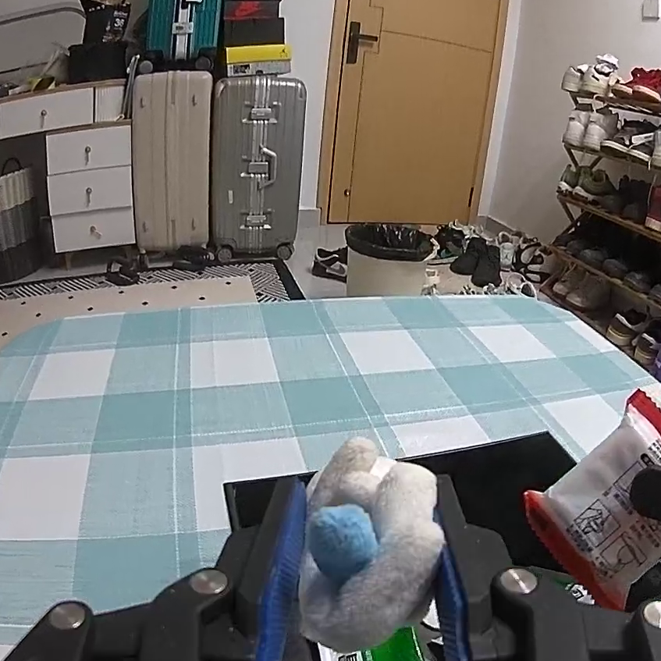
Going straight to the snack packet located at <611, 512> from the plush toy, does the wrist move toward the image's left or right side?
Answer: Right
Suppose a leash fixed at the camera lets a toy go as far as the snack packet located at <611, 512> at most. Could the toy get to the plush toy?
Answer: Yes
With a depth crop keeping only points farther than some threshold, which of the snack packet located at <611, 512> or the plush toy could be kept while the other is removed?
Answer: The snack packet
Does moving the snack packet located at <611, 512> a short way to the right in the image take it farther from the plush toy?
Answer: Yes
